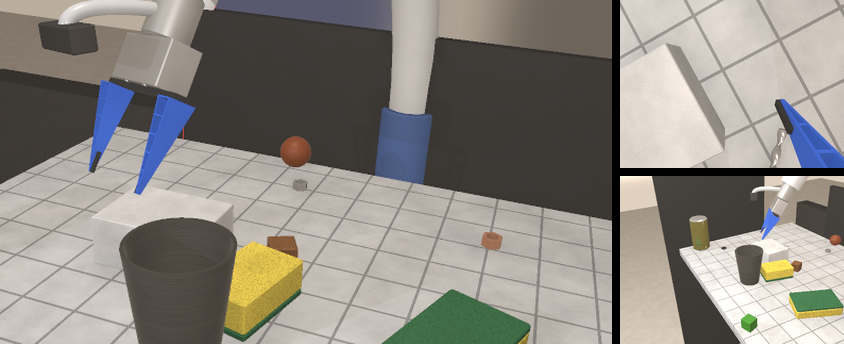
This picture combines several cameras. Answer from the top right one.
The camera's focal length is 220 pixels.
Along the gripper's pointing direction, the box at pixel (644,123) lies ahead of the fingertips by one centimetre.
The gripper's vertical error to the box at pixel (644,123), expressed in its own frame, is three centimetres down.
To aim the arm at the drill bit at pixel (774,161), jog it six centimetres to the right and eight centimetres down.
In this image, the box at pixel (644,123) sits on the gripper's left.
